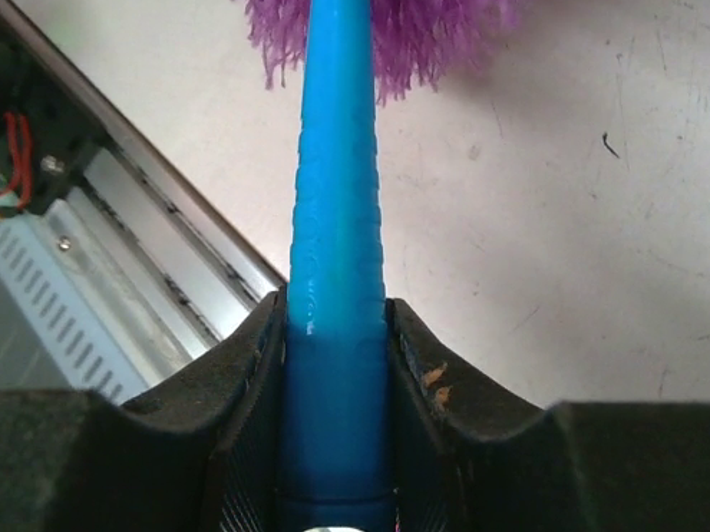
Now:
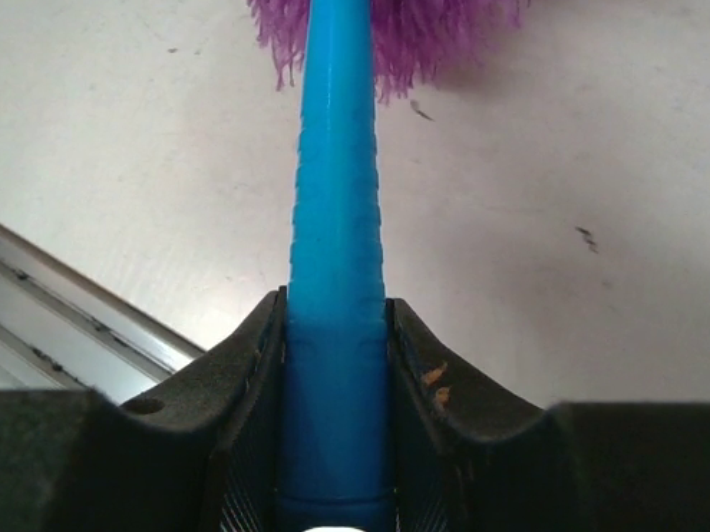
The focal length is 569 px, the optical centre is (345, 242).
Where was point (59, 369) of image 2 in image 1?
[185, 303]
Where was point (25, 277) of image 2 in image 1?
[174, 210]
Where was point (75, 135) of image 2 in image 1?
[251, 90]
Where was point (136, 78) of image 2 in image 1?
hidden
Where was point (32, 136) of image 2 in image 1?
[211, 83]
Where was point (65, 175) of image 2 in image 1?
[233, 126]
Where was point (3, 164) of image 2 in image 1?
[179, 102]
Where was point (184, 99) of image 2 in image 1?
hidden
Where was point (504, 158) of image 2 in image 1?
[684, 211]
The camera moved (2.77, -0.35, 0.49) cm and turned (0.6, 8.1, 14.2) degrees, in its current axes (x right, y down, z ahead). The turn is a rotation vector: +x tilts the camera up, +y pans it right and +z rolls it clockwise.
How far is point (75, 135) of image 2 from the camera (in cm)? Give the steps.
Match in image 1: (251, 90)
Lens distortion: small
With the camera's turn undone = (251, 90) rotated by (-0.6, -8.1, -14.2) degrees = (131, 129)
Shift in x = 131 − 75 = 56 px
Pixels from centre = 131 − 345 = -214 px
Depth = (focal length × move right − pixels from centre × move ahead) ÷ shift = (569 × 2.77 − (-214) × 0.49) ÷ 56 = (1576.13 − (-104.86)) ÷ 56 = 1680.99 ÷ 56 = 30.0 cm
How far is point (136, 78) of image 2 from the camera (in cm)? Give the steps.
Match in image 1: hidden, so can't triangulate
Estimated depth ≈ 28.1 cm
